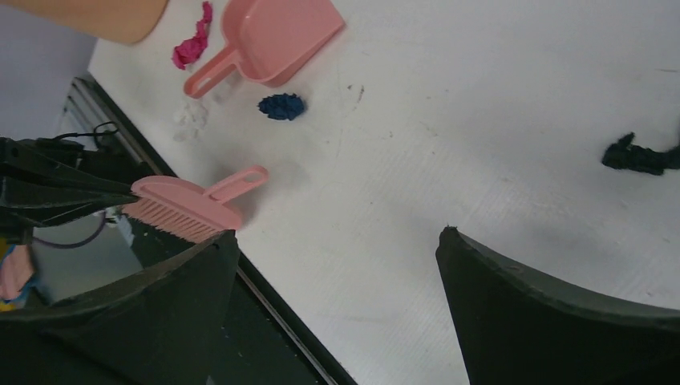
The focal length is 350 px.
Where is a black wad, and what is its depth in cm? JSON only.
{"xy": [637, 156], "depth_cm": 21.9}
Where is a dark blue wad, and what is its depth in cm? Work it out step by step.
Pixel: (281, 106)
Edge pixels: (282, 94), (282, 119)
Span in pixels = 119 − 94 = 25 px
Real span ≈ 2.8 cm
Depth = focal length × real span ÷ span in pixels = 350 × 2.8 ÷ 25 = 39.2 cm
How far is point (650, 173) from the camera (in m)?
0.221
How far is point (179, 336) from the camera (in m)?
0.096
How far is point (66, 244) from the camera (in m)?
0.699
